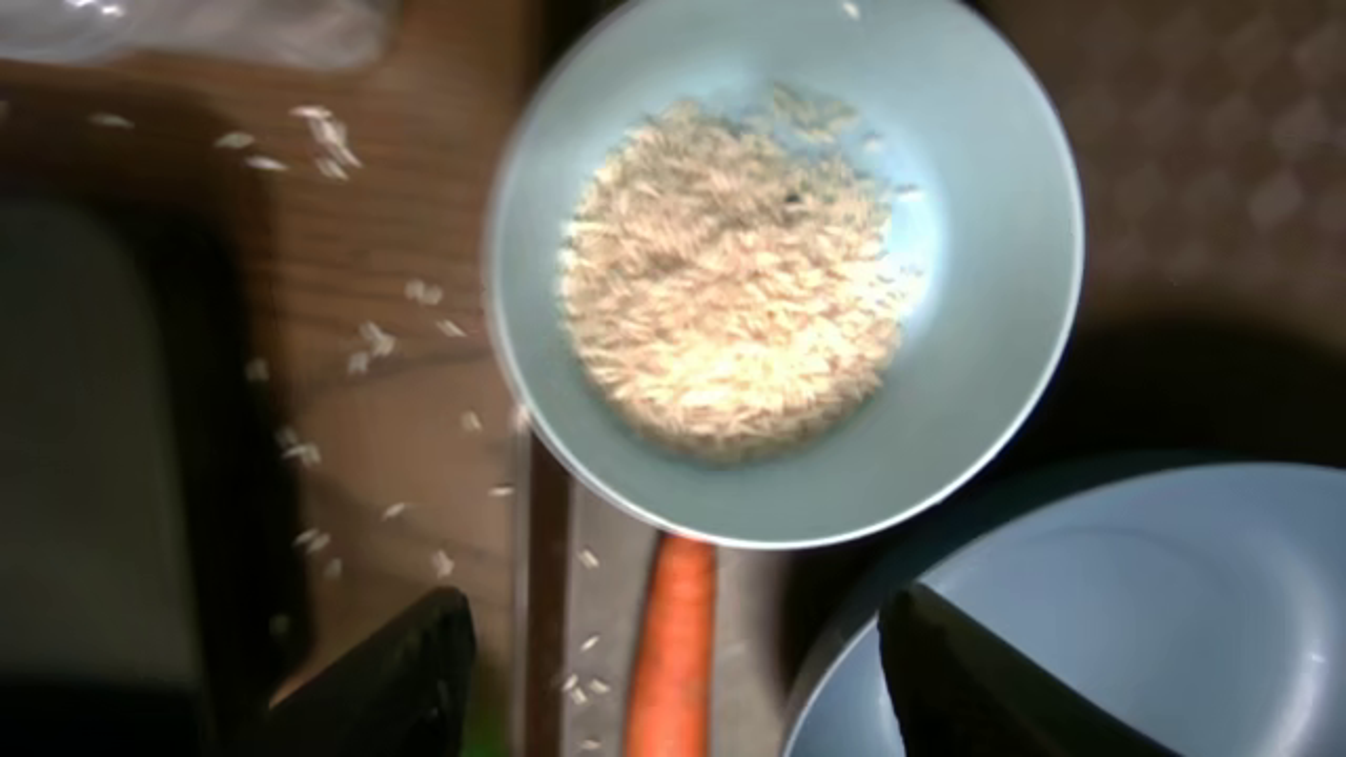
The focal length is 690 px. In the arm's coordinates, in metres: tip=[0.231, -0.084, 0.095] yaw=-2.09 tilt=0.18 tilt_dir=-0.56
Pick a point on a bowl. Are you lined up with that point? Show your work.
Bowl: pixel (909, 59)
Where the gripper would land: (672, 428)
Offset right in the image ~ 0.048 m
Offset up in the image ~ 0.084 m
Image right, in the arm's axes = (cos(yaw), sin(yaw)) = (cos(-2.09), sin(-2.09)) = (-0.496, -0.868)
Image up, in the arm's axes = (-sin(yaw), cos(yaw)) = (0.868, -0.496)
Move = offset right * image right + offset up * image up = 0.048 * (-0.496, -0.868) + 0.084 * (0.868, -0.496) = (0.049, -0.083) m
Target = tip + move = (0.231, -0.084) + (0.049, -0.083) = (0.280, -0.167) m
Length of the move = sqrt(0.049**2 + (-0.083)**2) = 0.096 m
Lined up (within 0.02 m)? 0.096 >= 0.02, so no
